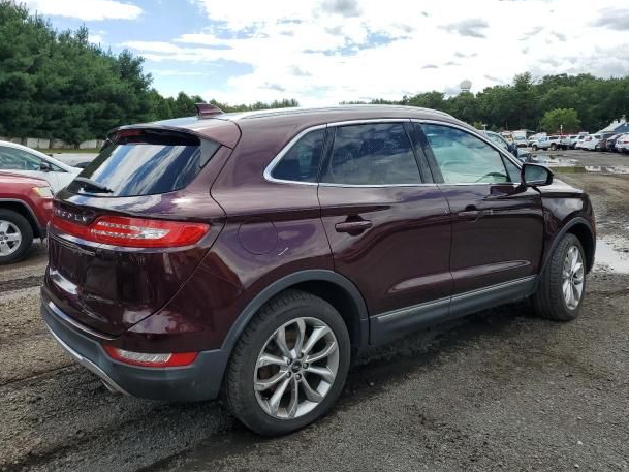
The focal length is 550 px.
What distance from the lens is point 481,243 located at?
157 inches

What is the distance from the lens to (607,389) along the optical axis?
3.60 metres

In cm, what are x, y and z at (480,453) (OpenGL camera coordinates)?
(86, -113, -288)

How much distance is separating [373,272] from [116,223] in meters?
1.47

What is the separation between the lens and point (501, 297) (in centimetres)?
425

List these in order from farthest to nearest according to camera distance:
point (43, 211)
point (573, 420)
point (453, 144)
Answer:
1. point (43, 211)
2. point (453, 144)
3. point (573, 420)

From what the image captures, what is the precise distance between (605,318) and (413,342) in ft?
6.15

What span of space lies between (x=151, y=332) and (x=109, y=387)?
0.51 metres

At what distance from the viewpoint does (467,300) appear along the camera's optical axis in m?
3.93

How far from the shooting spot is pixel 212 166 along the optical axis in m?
2.82

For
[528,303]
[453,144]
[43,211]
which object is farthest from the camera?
[43,211]

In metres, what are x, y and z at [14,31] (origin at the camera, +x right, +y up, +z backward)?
(-21.38, 14.60, -39.26)

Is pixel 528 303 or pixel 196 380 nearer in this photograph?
pixel 196 380

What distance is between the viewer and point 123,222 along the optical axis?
2.65 m

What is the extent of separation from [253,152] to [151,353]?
3.78 ft

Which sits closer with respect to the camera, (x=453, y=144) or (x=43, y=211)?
(x=453, y=144)

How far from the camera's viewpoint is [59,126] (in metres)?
40.7

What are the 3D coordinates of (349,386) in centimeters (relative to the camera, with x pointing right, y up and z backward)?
(23, -99, -365)

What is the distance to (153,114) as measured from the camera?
52.5 meters

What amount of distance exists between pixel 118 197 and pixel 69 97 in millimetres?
43908

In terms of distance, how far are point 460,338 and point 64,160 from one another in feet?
34.3

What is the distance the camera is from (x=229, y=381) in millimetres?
2824

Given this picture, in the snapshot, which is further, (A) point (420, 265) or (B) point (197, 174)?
(A) point (420, 265)
